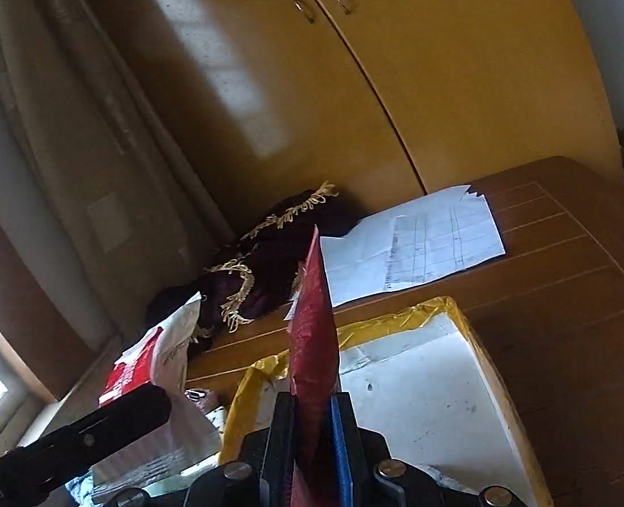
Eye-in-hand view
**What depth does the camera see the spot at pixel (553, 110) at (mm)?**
483 mm.

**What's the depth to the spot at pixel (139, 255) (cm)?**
55.2 cm.

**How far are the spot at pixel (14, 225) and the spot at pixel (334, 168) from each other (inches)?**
22.7 in.

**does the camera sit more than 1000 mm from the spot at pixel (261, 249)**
Nope.

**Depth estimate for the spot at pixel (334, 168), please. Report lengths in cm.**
65.8 cm.

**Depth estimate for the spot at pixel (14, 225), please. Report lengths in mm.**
411 mm.

